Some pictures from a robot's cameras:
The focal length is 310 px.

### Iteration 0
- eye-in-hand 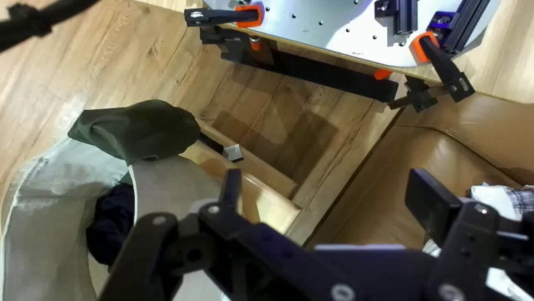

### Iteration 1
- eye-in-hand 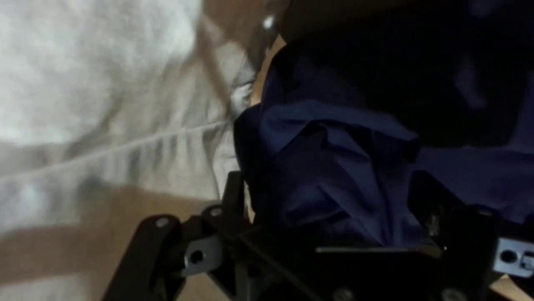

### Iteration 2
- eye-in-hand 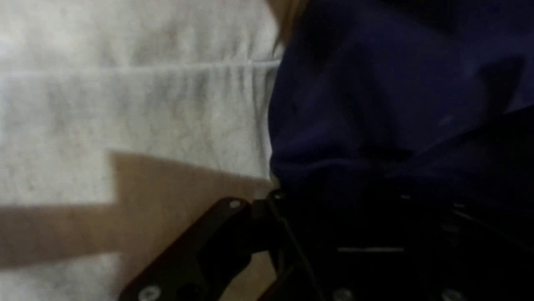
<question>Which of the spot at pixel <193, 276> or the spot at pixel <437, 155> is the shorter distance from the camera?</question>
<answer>The spot at pixel <193, 276></answer>
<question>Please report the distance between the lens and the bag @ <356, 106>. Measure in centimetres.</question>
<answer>15.2 centimetres</answer>
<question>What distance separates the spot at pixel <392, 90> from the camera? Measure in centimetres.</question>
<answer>15.1 centimetres</answer>
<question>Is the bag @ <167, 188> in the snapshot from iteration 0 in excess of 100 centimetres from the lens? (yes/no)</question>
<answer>No</answer>
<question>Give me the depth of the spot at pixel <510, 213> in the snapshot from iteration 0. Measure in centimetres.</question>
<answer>65.1 centimetres</answer>
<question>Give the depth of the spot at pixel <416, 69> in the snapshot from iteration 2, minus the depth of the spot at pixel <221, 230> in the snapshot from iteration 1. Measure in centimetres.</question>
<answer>4.8 centimetres</answer>
